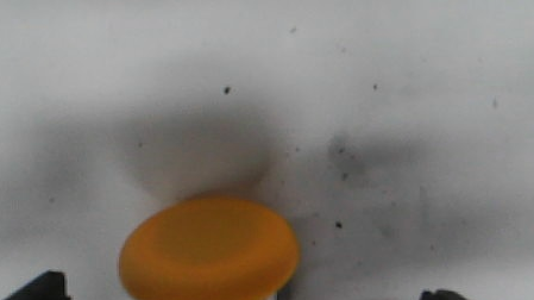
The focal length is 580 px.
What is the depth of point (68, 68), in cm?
12.6
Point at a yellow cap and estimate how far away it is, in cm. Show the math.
Location: (206, 260)
Opposite edges: (132, 295), (285, 222)
Apparent size = sqrt((285 - 132)^2 + (295 - 222)^2) = 170 px
Real size ≈ 3.6 cm
Distance = focal length * real size / apparent size = 580 * 3.6 / 170 = 12.3 cm
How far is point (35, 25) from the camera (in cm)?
12.2
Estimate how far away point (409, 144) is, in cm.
14.1
